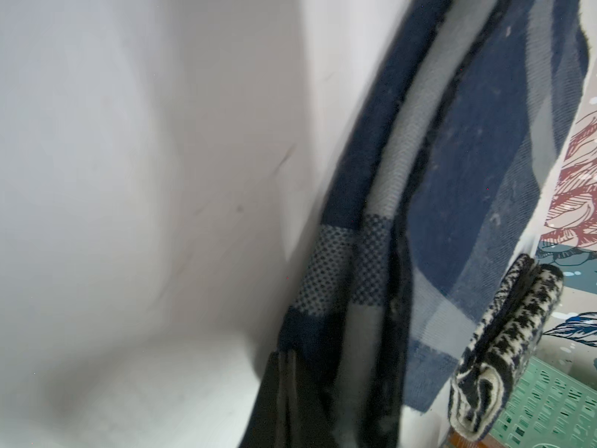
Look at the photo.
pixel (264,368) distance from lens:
111 millimetres
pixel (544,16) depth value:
124 millimetres
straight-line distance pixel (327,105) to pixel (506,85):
93 millimetres
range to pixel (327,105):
88 millimetres
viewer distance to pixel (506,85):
119 millimetres
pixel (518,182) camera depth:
173 millimetres
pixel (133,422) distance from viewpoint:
80 millimetres
